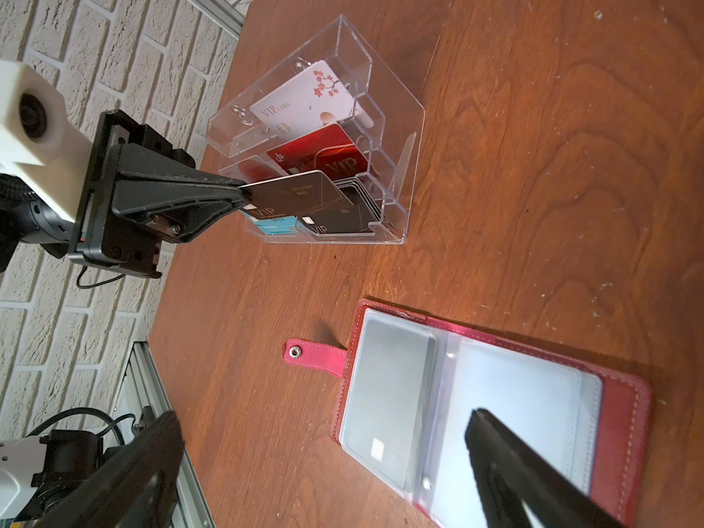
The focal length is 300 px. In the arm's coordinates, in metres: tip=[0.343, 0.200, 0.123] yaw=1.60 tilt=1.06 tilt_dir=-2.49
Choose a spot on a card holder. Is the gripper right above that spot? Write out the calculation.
Card holder: at (438, 369)
Going straight down, the gripper lands at: (459, 398)
Offset right in the image ≈ -0.010 m
Offset up in the image ≈ 0.014 m
Image right, in the arm's axes = (cos(yaw), sin(yaw)) = (cos(1.60), sin(1.60)) = (-0.029, 1.000)
Image up, in the arm's axes = (-sin(yaw), cos(yaw)) = (-1.000, -0.029)
Move = offset right * image right + offset up * image up = -0.010 * (-0.029, 1.000) + 0.014 * (-1.000, -0.029) = (-0.014, -0.010) m
New position = tip + move = (0.343, 0.200) + (-0.014, -0.010) = (0.329, 0.190) m
Length of the move = sqrt((-0.014)^2 + (-0.010)^2) = 0.017 m
Lined up (within 0.02 m)? 0.017 < 0.02, so yes
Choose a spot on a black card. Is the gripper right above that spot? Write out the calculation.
Black card: at (303, 193)
Going straight down, the gripper lands at: (459, 398)
Offset right in the image ≈ -0.054 m
Offset up in the image ≈ 0.116 m
Image right, in the arm's axes = (cos(yaw), sin(yaw)) = (cos(1.60), sin(1.60)) = (-0.029, 1.000)
Image up, in the arm's axes = (-sin(yaw), cos(yaw)) = (-1.000, -0.029)
Move = offset right * image right + offset up * image up = -0.054 * (-0.029, 1.000) + 0.116 * (-1.000, -0.029) = (-0.114, -0.057) m
New position = tip + move = (0.343, 0.200) + (-0.114, -0.057) = (0.229, 0.143) m
Length of the move = sqrt((-0.114)^2 + (-0.057)^2) = 0.127 m
Lined up (within 0.02 m)? 0.127 >= 0.02, so no
